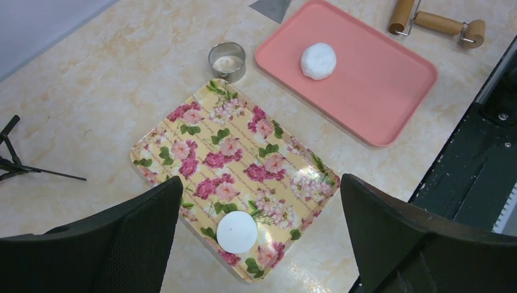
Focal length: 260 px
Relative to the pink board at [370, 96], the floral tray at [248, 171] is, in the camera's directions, 0.226 meters left, 0.135 meters down and 0.055 meters back.
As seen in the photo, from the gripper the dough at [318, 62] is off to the right.
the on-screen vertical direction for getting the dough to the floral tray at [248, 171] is down
